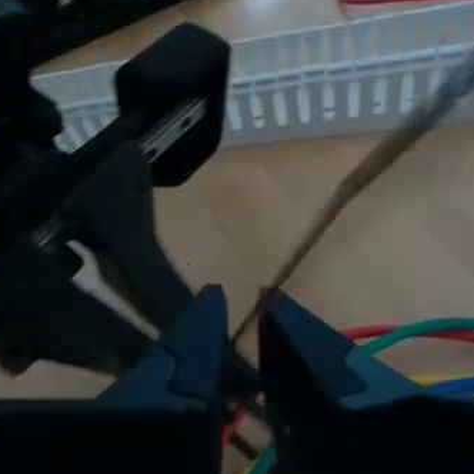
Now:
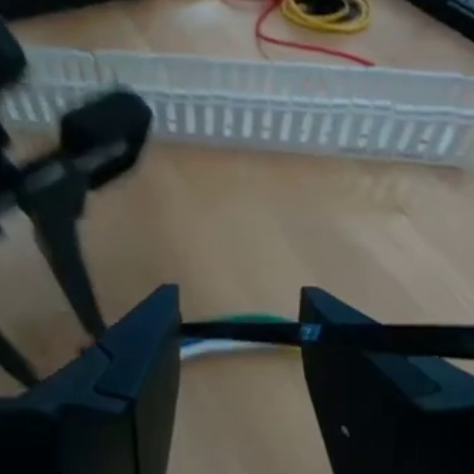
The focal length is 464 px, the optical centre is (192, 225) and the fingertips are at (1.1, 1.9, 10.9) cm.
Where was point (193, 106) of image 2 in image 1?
[282, 91]
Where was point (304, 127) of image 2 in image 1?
[432, 89]
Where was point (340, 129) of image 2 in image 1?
out of view
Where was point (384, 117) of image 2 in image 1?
out of view
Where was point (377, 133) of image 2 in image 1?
out of view
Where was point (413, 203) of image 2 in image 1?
out of view
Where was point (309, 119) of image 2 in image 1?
[438, 76]
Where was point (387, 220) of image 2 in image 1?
out of view
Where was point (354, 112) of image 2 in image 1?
out of view
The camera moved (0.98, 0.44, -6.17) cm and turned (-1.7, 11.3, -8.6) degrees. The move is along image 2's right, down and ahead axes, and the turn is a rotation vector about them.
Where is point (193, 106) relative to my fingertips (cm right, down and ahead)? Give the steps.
Match in image 1: (282, 91)
Lens distortion: small
With the camera's turn undone = (282, 91) rotated by (1.7, -11.3, 8.6) degrees = (210, 87)
Parallax in y = 87 − 106 = -19 px
Pixels from centre = 87 − 225 = -138 px
Depth = (focal length × move down − pixels from centre × move ahead) / parallax = (464 × 0.44 − (-138) × (-6.17)) / (-19) = (204.16 − 851.46) / (-19) = -647.3 / (-19) = 34.1 cm
Right of the camera = (x − centre x) × depth / focal length = (193 − 192) × 34.1 / 464 = 0.1 cm
Down from the camera = (y − centre y) × depth / focal length = (106 − 225) × 34.1 / 464 = -8.7 cm
Offset = (right, down, depth) − fingertips = (0.1, -8.7, 34.1) − (1.1, 1.9, 10.9) = (-1.0, -10.6, 23.2) cm
Between the fingers? no
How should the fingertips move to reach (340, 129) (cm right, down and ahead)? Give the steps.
Match in image 1: out of view, so can't triangulate
Estimated depth ≈ 33.2 cm
Right of the camera = (x − centre x) × depth / focal length = (340 − 192) × 33.2 / 464 = 10.6 cm
Down from the camera = (y − centre y) × depth / focal length = (129 − 225) × 33.2 / 464 = -6.9 cm
Offset = (right, down, depth) − fingertips = (10.6, -6.9, 33.2) − (1.1, 1.9, 10.9) = (9.5, -8.8, 22.3) cm
Between the fingers? no
